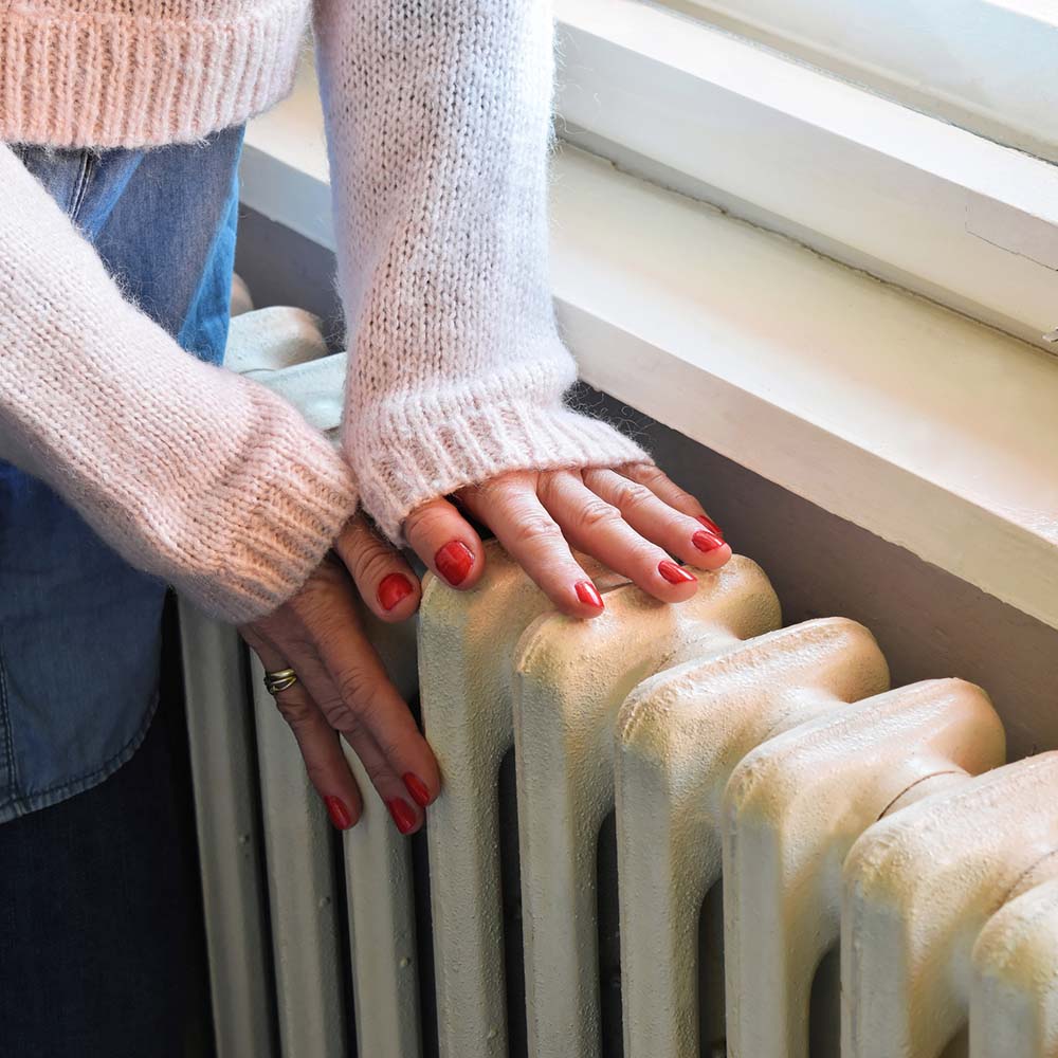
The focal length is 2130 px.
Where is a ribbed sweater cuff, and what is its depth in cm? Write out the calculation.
Location: (473, 450)
Endpoints: (354, 469), (634, 441)
Size in the image = √((634 - 354)² + (469 - 441)²) = 281 px
Actual size ≈ 10.5 cm
Depth = focal length · actual size / size in the image = 2130 · 10.5 / 281 = 79.6 cm
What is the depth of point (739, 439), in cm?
83.1
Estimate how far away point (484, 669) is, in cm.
79.4
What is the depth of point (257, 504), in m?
0.795
